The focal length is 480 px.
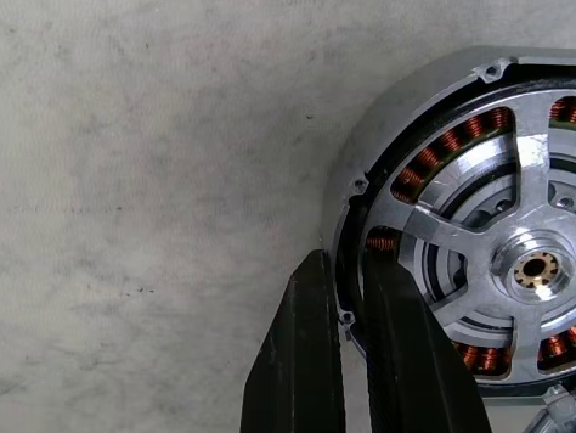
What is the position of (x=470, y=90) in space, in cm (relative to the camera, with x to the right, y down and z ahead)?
(3.4, -2.3, 8.7)

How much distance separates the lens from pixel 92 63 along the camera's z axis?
0.369 ft

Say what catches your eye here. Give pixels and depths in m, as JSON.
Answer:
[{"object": "spoked rotor", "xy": [528, 268], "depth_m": 0.101}, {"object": "motor housing", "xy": [395, 140], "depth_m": 0.092}]

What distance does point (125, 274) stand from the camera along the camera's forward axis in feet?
0.44

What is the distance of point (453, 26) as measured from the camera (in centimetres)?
11.7

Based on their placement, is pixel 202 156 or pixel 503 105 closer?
pixel 503 105

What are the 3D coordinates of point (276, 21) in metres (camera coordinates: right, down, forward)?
(-0.003, -0.047, 0.113)

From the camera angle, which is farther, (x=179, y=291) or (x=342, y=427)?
(x=179, y=291)

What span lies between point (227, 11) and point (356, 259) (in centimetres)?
6.5

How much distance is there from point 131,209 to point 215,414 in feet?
0.26

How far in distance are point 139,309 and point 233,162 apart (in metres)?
0.05

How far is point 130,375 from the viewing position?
5.93 inches

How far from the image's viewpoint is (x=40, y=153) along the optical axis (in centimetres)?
11.9

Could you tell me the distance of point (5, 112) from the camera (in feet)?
0.38

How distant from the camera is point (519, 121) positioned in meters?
0.09

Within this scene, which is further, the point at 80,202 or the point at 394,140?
the point at 80,202

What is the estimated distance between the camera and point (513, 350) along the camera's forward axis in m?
0.11

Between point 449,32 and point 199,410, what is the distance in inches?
5.42
